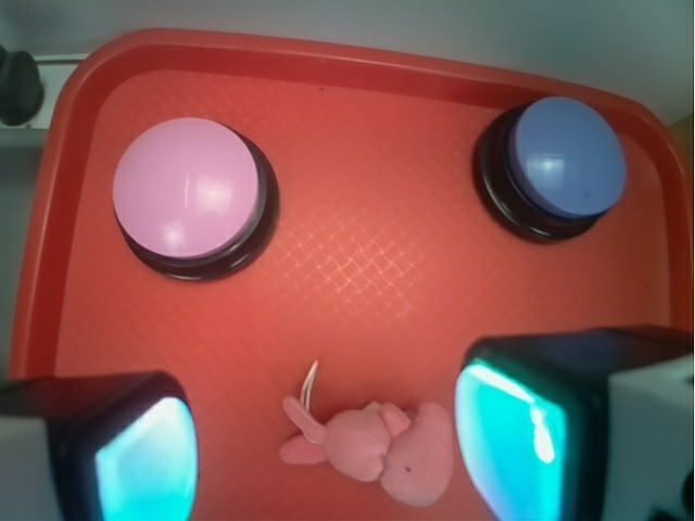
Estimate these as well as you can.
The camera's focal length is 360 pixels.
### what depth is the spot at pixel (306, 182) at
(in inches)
8 inches from the camera.

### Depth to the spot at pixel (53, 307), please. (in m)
Maybe 0.18 meters.

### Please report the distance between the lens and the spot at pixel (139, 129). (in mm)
Maybe 200 millimeters.

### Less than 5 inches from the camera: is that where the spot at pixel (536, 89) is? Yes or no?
no

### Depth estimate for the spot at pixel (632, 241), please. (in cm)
The camera is 22 centimeters from the spot at pixel (632, 241).

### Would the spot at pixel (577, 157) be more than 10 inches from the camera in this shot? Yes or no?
no

